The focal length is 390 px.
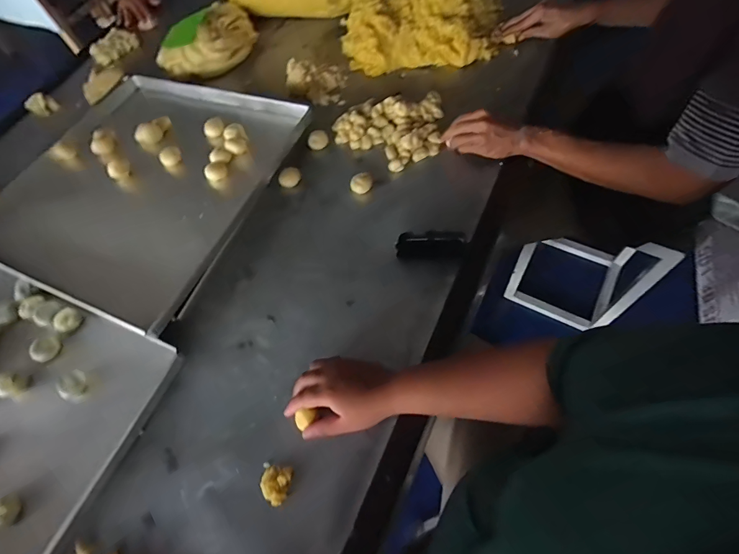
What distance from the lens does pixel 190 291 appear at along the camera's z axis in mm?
616

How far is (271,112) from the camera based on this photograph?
31.24 inches

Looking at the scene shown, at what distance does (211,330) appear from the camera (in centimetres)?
61.2

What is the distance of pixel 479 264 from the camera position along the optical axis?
646 millimetres

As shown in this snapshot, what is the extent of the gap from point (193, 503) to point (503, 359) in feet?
1.462

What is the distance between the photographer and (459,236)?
2.018ft

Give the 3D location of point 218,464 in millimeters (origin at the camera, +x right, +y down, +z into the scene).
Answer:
(-204, 254, 525)

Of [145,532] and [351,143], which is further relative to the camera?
[351,143]

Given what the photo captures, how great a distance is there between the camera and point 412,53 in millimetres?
854

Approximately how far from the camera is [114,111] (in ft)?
2.877

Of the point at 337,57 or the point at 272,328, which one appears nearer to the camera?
the point at 272,328

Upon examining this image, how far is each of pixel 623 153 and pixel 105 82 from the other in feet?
3.552

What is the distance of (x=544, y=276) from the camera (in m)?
1.220

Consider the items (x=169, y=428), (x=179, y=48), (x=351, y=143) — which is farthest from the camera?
(x=179, y=48)

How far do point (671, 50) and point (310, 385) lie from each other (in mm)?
1002

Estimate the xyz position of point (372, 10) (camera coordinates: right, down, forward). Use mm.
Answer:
(6, -571, 834)

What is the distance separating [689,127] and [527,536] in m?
0.534

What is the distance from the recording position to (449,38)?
807mm

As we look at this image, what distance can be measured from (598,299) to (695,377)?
1.022 metres

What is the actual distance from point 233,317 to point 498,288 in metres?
0.938

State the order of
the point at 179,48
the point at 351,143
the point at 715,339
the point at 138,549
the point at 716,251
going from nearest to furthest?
the point at 715,339
the point at 138,549
the point at 351,143
the point at 179,48
the point at 716,251

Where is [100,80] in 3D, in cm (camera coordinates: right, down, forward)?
(-63.2, -46.2, 91.3)

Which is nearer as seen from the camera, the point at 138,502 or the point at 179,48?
the point at 138,502
